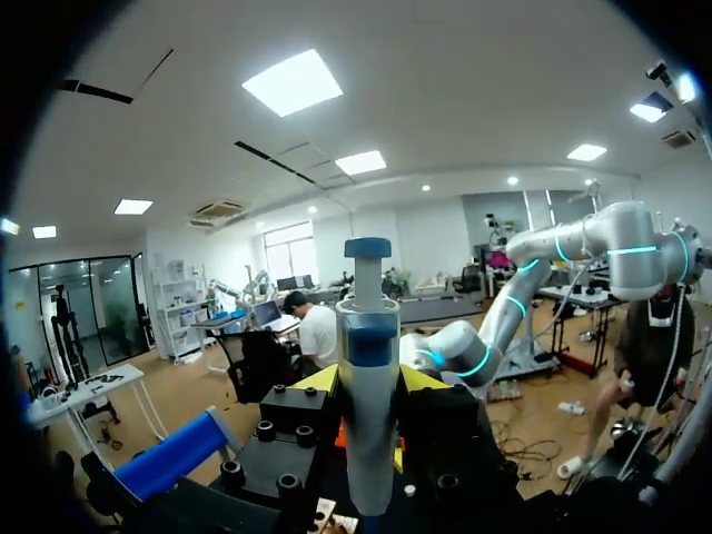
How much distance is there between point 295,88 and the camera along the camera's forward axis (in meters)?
1.249

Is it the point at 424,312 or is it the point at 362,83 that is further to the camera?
the point at 424,312

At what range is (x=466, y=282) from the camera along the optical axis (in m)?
4.467

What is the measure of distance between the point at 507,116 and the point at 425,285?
2784 mm

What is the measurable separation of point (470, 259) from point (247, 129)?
485.3 cm

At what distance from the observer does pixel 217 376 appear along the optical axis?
2.602 metres

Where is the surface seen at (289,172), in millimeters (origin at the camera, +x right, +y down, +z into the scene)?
(-1069, -1457, 2912)

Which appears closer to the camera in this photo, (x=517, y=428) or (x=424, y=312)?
(x=517, y=428)

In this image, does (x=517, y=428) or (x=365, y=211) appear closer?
(x=517, y=428)

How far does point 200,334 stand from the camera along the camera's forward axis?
9.043 feet

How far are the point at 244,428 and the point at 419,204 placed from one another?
16.937ft

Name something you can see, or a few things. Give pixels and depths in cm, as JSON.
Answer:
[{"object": "pipette", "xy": [367, 377], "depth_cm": 7.6}]

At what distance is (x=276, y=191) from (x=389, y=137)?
211.8cm

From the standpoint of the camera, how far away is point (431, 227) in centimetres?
507.3

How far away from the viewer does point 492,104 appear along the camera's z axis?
1.596m

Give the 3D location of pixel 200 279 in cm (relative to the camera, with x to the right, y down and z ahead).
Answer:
(-350.1, 2.8, 408.4)

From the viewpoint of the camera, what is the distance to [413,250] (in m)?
5.173

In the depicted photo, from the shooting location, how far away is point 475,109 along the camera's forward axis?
1.741 meters
